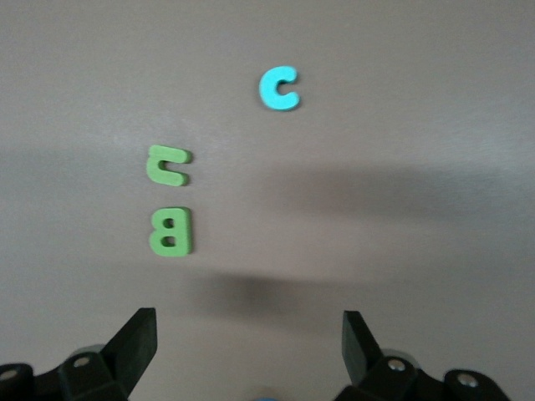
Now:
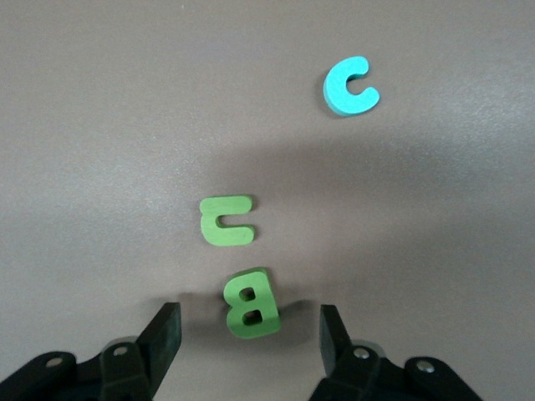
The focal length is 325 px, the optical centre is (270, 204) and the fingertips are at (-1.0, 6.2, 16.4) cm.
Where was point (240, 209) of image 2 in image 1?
[177, 159]
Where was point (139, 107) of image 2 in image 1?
[123, 64]
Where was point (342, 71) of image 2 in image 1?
[274, 75]
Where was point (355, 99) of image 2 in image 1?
[280, 99]
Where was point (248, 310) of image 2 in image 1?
[167, 235]
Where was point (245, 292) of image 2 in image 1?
[167, 221]
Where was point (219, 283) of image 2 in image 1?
[151, 210]
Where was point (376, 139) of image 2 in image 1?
[291, 133]
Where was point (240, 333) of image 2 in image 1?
[157, 251]
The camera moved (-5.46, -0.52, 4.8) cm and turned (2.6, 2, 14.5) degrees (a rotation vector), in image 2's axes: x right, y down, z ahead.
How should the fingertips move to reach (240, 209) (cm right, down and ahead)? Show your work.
In image 1: (177, 159)
Lens distortion: small
Without the rotation = (177, 159) rotated by (-2.6, -2, -14.5) degrees = (159, 200)
Parallax in x = 159 - 240 = -81 px
Pixels from centre = 159 - 270 = -111 px
Depth = (focal length · move right - pixels from centre · move ahead) / parallax = (325 · (-5.46) - (-111) · 4.8) / (-81) = (-1774.5 - (-532.8)) / (-81) = -1241.7 / (-81) = 15.3 cm
Right of the camera = (x - centre x) · depth / focal length = (240 - 270) · 15.3 / 325 = -1.4 cm
Down from the camera = (y - centre y) · depth / focal length = (209 - 204) · 15.3 / 325 = 0.2 cm
Offset = (right, down, depth) - fingertips = (-1.4, 0.2, 15.3) - (-1.0, 6.2, 16.4) = (-0.4, -6.0, -1.1) cm
Between the fingers? no
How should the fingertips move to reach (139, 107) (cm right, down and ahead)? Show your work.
In image 1: (123, 64)
Lens distortion: small
Without the rotation = (123, 64) rotated by (-2.6, -2, -14.5) degrees = (83, 121)
Parallax in x = 83 - 139 = -56 px
Pixels from centre = 83 - 270 = -187 px
Depth = (focal length · move right - pixels from centre · move ahead) / parallax = (325 · (-5.46) - (-187) · 4.8) / (-56) = (-1774.5 - (-897.6)) / (-56) = -876.9 / (-56) = 15.7 cm
Right of the camera = (x - centre x) · depth / focal length = (139 - 270) · 15.7 / 325 = -6.3 cm
Down from the camera = (y - centre y) · depth / focal length = (107 - 204) · 15.7 / 325 = -4.7 cm
Offset = (right, down, depth) - fingertips = (-6.3, -4.7, 15.7) - (-1.0, 6.2, 16.4) = (-5.3, -10.9, -0.7) cm
Between the fingers? no
